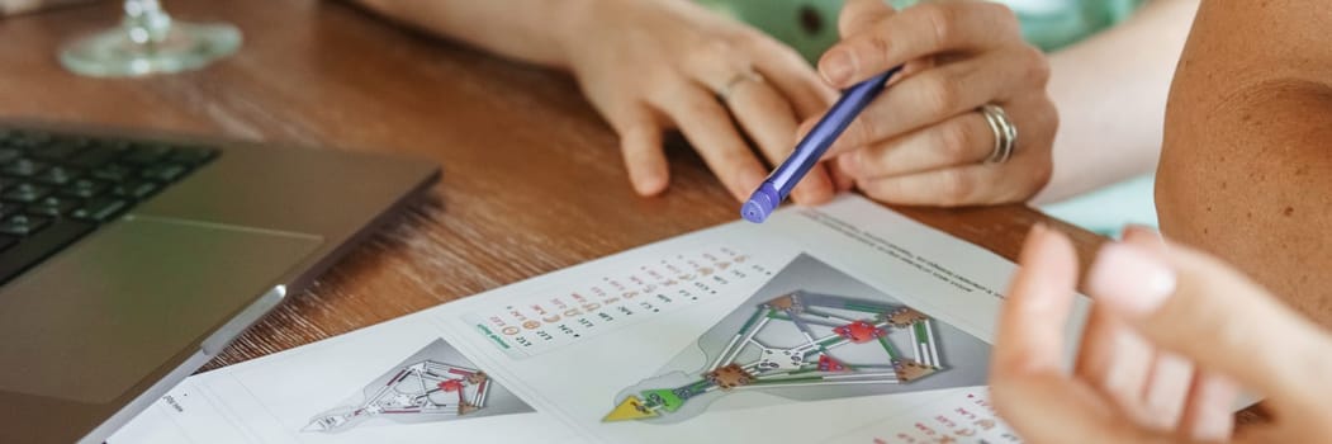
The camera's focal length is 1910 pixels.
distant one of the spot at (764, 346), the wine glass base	The wine glass base
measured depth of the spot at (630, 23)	28.0 inches
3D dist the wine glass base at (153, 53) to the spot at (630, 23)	8.4 inches
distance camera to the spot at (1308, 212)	19.1 inches
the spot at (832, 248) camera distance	22.2 inches
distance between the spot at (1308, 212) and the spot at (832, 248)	5.5 inches
